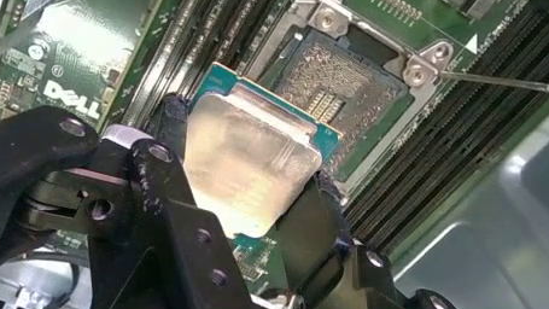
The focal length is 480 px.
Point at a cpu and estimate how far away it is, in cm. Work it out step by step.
Pixel: (251, 157)
Edges: (187, 126), (298, 193)
Size in pixels = √((298 - 187)² + (193 - 126)²) = 130 px
True size ≈ 4.1 cm
Depth = focal length · true size / size in pixels = 480 · 4.1 / 130 = 15.1 cm
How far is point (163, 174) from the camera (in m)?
0.107
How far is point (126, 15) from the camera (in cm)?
19.4
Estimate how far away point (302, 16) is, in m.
0.190
